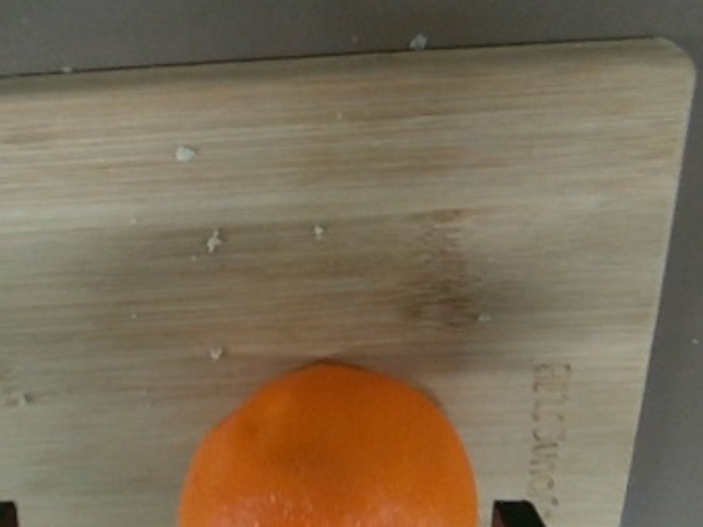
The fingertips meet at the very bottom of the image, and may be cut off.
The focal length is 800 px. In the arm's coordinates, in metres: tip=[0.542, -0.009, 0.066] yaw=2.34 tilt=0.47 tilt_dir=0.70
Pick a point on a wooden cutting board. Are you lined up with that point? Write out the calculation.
Wooden cutting board: pixel (261, 249)
Where the gripper would land: (265, 439)
Error right in the image ≈ -0.002 m
Error up in the image ≈ 0.028 m
Image right, in the arm's axes = (cos(yaw), sin(yaw)) = (cos(2.34), sin(2.34)) = (-0.696, 0.718)
Image up, in the arm's axes = (-sin(yaw), cos(yaw)) = (-0.718, -0.696)
Move = error right × image right + error up × image up = -0.002 × (-0.696, 0.718) + 0.028 × (-0.718, -0.696) = (-0.019, -0.021) m
New position = tip + move = (0.542, -0.009) + (-0.019, -0.021) = (0.523, -0.030) m
Distance to move = √((-0.019)² + (-0.021)²) = 0.028 m
Lined up (within 0.02 m)? 0.028 ≥ 0.02, so no
